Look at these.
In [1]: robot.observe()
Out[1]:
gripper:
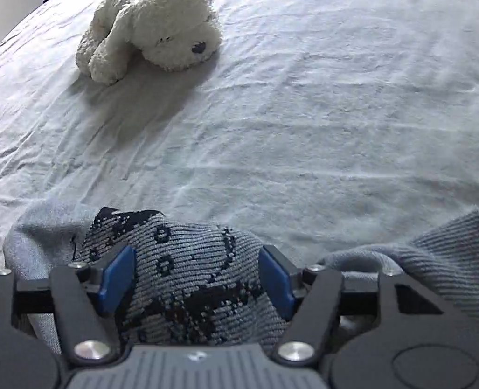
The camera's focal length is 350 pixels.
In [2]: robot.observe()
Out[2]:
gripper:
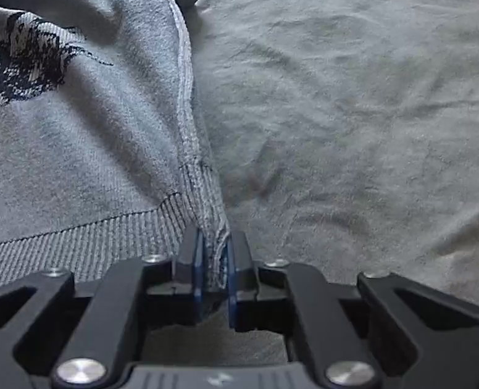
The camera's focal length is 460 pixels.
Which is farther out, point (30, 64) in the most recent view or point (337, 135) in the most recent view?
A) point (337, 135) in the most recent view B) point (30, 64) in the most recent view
B
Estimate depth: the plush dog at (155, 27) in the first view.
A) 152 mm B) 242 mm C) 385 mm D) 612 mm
C
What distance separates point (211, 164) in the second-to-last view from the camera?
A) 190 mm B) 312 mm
B
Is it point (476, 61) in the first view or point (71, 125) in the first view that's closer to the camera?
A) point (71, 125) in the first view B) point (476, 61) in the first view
B
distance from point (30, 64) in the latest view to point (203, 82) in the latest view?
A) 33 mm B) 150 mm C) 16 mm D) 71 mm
B
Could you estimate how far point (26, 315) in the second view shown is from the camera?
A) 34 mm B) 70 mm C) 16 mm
B
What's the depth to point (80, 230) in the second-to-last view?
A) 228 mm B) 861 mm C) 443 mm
A
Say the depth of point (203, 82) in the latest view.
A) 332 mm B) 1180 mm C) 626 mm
A
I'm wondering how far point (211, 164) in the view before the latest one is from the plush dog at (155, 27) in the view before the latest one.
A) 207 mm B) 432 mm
A
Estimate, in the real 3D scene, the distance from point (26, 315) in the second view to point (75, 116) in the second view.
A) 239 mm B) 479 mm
A
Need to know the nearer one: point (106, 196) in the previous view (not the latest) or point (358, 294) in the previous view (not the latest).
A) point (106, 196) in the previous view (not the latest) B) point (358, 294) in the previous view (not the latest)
B
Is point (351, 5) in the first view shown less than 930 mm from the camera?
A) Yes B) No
A
